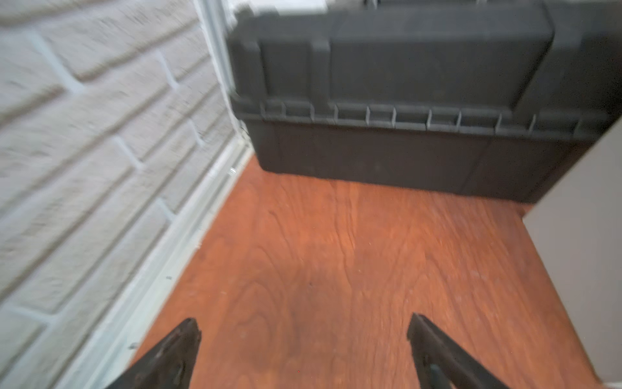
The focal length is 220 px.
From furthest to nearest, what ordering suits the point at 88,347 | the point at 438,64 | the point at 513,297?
the point at 88,347
the point at 513,297
the point at 438,64

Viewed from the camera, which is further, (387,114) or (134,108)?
(134,108)

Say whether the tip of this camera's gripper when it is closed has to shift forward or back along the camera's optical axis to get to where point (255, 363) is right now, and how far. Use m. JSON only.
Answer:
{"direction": "forward", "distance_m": 0.091}

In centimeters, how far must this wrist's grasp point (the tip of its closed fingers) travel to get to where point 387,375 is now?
13.0

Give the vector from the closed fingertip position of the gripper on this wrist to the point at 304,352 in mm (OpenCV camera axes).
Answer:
(-3, 75, 93)

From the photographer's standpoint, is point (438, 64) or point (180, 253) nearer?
point (438, 64)

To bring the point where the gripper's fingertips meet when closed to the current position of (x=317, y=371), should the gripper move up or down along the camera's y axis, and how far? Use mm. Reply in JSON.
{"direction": "down", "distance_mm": 83}

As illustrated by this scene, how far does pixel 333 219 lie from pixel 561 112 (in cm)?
22.2

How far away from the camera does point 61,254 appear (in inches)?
8.20

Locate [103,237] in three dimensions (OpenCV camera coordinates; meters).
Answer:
(-0.229, 0.041, 0.243)

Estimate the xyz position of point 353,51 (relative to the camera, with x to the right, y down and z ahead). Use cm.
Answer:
(4.0, -11.8, 18.7)

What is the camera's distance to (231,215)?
29.1 cm

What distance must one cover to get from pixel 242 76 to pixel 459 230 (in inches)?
11.32

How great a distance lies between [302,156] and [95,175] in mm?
226

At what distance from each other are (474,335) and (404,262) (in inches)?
3.02

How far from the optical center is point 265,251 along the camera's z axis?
25.6 centimetres

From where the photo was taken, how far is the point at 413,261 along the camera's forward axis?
0.233 metres

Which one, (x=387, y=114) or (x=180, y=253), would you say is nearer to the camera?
(x=387, y=114)

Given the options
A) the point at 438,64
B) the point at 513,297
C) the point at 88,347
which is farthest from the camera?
the point at 88,347

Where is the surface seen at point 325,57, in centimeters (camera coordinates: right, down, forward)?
(1.6, -11.6, 19.2)

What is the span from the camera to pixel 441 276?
222 mm

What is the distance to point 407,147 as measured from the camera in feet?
0.771

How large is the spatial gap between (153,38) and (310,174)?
0.253 metres

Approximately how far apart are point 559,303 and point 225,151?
493 millimetres

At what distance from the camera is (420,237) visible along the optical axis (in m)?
0.250

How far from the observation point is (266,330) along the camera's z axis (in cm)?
20.2

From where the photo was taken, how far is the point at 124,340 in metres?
0.239
